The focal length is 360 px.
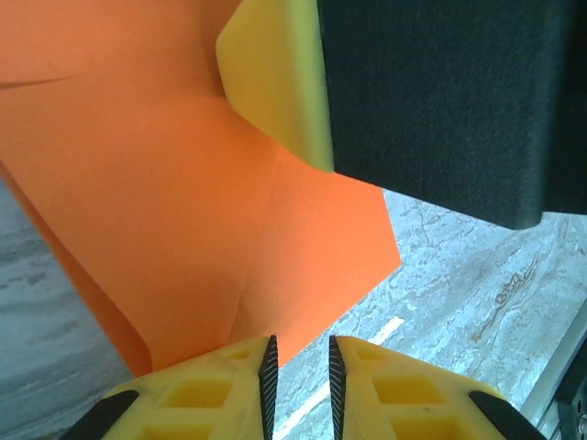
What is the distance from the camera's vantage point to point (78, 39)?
0.072 metres

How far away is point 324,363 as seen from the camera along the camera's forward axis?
0.120 m

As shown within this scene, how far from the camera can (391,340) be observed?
0.140m

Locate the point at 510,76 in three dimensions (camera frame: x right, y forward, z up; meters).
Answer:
(0.027, 0.046, 0.019)

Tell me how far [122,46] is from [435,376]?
9.2 centimetres

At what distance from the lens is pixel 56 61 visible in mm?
70

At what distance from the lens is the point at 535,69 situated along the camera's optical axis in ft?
0.144

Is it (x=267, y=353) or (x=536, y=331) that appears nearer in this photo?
(x=267, y=353)

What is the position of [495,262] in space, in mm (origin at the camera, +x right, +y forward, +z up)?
(102, 185, -22)

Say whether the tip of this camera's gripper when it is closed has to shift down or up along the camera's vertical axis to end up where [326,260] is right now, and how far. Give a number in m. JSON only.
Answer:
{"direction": "up", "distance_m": 0.022}

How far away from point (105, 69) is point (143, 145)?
0.017 meters

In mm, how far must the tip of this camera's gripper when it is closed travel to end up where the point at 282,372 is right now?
22

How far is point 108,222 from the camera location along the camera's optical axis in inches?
3.08

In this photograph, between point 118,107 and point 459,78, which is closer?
point 459,78

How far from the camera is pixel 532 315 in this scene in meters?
0.220

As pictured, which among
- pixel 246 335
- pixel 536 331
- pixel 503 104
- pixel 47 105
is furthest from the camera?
pixel 536 331

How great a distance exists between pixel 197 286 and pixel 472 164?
69 millimetres

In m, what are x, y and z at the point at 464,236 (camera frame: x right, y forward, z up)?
(0.077, 0.165, -0.008)

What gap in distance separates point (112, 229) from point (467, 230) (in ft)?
0.484

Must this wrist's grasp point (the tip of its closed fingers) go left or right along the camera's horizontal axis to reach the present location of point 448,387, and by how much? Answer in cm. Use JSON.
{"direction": "right", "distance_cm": 2.5}

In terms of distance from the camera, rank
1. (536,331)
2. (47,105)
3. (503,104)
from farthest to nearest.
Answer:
(536,331) > (47,105) > (503,104)

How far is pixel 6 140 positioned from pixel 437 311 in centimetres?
15.7

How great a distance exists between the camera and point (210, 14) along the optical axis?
0.284 feet

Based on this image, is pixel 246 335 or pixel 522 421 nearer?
pixel 522 421

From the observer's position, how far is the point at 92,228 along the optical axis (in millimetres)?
77

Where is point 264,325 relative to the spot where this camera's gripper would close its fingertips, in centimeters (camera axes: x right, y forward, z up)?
(-1.1, 1.2, 0.4)

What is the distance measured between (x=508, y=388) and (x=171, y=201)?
0.223 m
